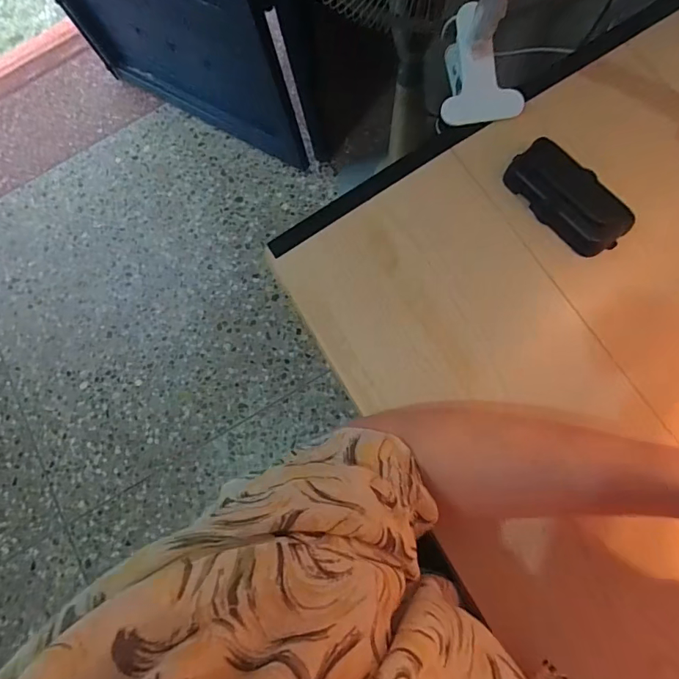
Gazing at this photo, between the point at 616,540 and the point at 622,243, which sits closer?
the point at 616,540

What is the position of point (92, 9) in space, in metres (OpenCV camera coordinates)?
(-0.677, -0.906, 1.233)

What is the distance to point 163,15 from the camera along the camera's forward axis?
1.145 meters

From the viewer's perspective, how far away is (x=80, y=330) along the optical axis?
4.068 ft

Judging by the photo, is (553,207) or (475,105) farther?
(475,105)

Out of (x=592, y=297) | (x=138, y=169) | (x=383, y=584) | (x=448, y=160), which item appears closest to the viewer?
(x=383, y=584)

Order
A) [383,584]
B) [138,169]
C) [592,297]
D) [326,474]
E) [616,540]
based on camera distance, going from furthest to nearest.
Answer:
1. [138,169]
2. [592,297]
3. [616,540]
4. [326,474]
5. [383,584]

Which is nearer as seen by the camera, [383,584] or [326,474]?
[383,584]

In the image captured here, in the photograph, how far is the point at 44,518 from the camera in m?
1.109

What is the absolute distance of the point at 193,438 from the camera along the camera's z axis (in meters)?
1.125

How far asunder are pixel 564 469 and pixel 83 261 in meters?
1.386

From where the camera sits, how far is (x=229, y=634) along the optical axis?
0.142 metres

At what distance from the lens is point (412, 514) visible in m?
0.258

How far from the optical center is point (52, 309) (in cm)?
126.4

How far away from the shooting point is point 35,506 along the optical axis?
3.674 ft

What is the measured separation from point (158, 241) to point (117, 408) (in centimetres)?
47.6

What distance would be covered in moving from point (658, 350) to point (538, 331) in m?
0.089

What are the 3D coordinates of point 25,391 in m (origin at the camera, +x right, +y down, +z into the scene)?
(-0.847, 0.139, 1.212)

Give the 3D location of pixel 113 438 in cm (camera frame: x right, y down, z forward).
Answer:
(-57.6, 25.3, 114.4)

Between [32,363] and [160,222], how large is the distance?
52.1cm

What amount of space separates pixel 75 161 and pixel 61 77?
1.212ft

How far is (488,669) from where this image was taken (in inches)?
9.68

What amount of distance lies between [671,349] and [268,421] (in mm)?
901
